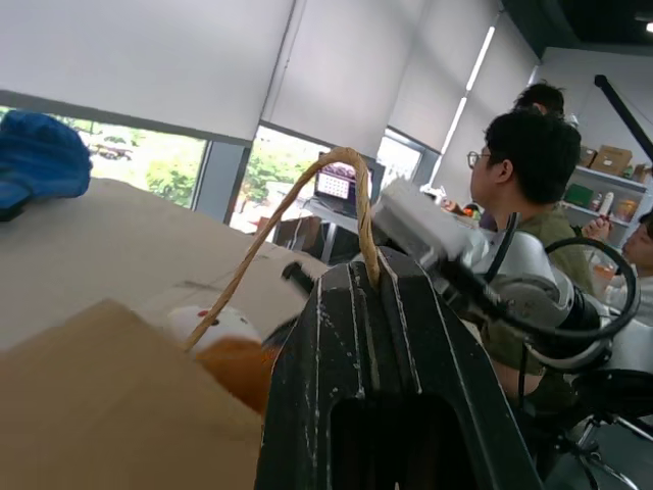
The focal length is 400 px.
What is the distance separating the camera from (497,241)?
298 millimetres

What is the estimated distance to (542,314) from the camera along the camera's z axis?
0.995ft

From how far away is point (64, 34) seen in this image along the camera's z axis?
2.942 ft

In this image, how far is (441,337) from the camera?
0.064 m

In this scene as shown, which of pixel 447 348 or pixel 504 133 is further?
pixel 504 133

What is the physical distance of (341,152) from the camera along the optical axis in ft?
0.309

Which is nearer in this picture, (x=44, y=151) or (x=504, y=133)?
(x=44, y=151)

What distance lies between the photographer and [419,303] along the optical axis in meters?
0.069

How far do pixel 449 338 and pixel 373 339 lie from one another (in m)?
0.012

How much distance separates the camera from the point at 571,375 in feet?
1.093

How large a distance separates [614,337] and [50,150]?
2.430 feet

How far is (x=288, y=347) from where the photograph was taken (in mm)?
66

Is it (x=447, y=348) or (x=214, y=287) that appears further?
(x=214, y=287)

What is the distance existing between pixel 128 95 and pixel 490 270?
1.116m

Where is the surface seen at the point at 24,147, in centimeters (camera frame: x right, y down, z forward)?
(-45.2, -14.7, 59.9)

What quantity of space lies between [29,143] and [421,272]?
0.716 meters

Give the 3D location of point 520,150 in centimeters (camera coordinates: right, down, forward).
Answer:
(41.8, -20.5, 86.8)

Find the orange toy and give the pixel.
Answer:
(236,369)
